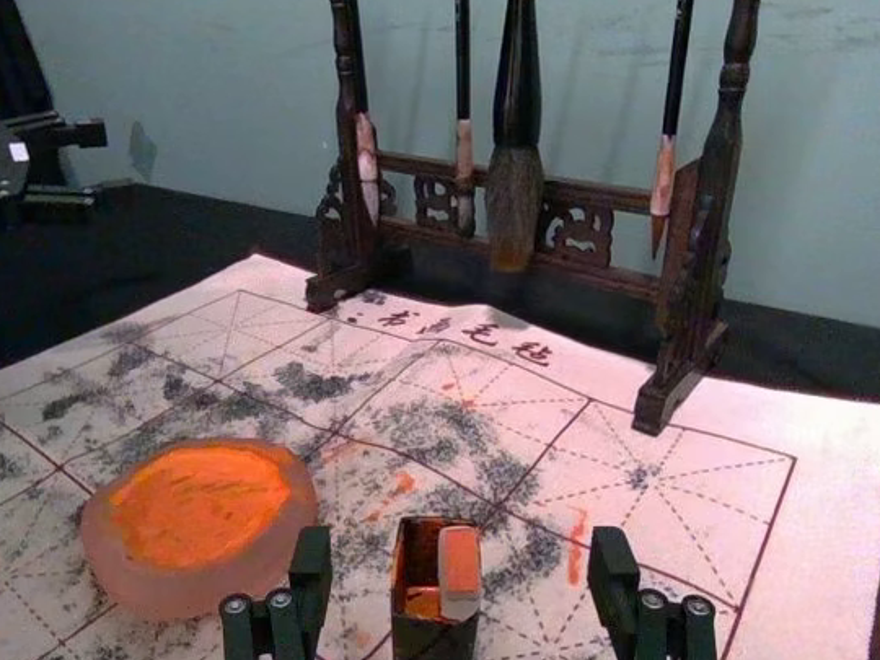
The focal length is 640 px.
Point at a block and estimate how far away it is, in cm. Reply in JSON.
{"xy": [460, 563], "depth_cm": 18.0}
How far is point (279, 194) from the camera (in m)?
0.683
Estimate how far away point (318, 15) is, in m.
0.557
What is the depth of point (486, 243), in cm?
39.8
